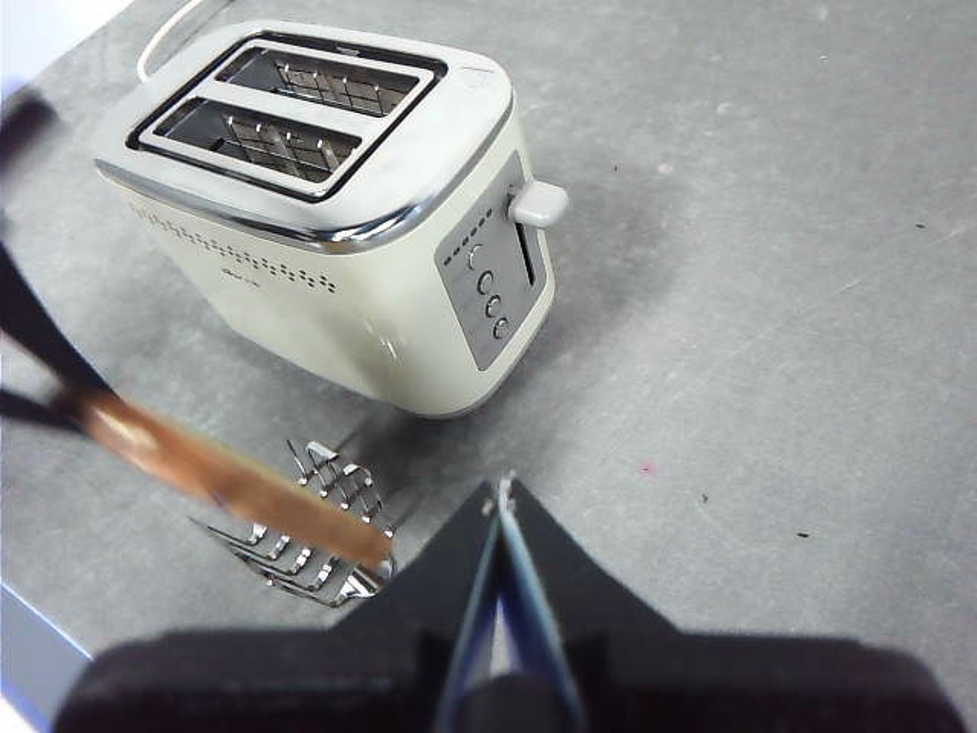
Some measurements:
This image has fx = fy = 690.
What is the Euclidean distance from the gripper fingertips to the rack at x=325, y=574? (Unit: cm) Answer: Something like 32.1 cm.
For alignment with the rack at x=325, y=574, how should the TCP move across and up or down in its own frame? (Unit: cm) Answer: Move 10.4 cm to the left and 19.4 cm down.
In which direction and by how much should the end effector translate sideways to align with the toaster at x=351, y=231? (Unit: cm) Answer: That's 6.9 cm to the left.
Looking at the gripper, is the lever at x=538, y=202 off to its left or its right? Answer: It's right for the lever at x=538, y=202.
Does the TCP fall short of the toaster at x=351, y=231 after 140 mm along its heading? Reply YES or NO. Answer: YES
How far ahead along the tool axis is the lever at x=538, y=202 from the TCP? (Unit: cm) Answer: Around 26.6 cm forward.
